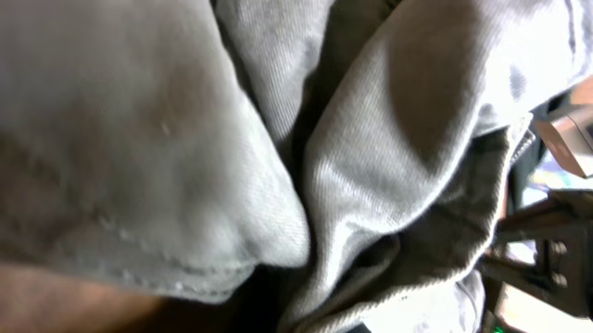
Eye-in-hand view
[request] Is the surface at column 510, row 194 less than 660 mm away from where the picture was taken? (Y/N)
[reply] Y
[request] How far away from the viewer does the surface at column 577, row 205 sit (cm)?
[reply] It's roughly 18.3 cm from the lens.
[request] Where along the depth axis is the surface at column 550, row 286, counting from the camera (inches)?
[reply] It's 7.5 in away.
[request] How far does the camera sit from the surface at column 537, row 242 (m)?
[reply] Somewhere near 0.199 m.
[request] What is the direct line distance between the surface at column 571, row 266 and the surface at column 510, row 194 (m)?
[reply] Roughly 0.362 m.
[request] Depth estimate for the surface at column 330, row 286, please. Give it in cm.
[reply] About 7.1 cm from the camera.
